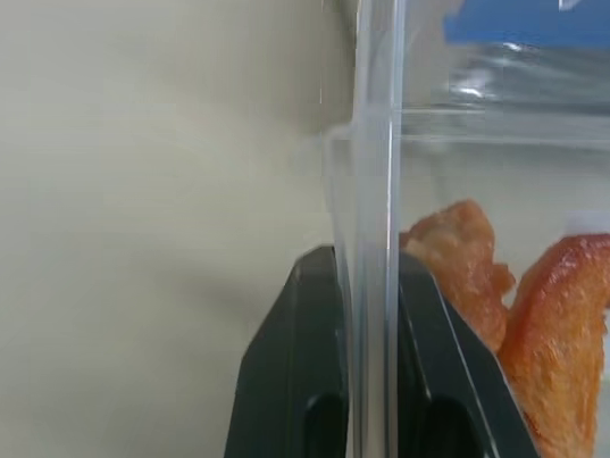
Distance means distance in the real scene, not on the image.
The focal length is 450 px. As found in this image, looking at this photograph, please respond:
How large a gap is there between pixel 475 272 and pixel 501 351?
18 mm

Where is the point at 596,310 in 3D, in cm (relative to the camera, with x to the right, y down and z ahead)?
(7.0, 2.0, 10.3)

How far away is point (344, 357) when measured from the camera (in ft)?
0.202

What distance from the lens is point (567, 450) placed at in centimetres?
9.5

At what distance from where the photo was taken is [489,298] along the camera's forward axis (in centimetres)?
9.9

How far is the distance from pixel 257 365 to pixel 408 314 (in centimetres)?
2.4

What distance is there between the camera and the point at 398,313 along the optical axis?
7.0cm

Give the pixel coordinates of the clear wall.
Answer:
(373, 128)

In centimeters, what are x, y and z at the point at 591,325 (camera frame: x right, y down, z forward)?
(6.7, 2.3, 10.2)

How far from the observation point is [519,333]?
0.097 meters

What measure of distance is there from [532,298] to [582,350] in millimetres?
18

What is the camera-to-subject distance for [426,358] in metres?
0.062

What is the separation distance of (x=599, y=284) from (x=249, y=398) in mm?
91

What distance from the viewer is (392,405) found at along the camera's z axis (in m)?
0.067

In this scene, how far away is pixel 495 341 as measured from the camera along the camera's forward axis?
97 mm
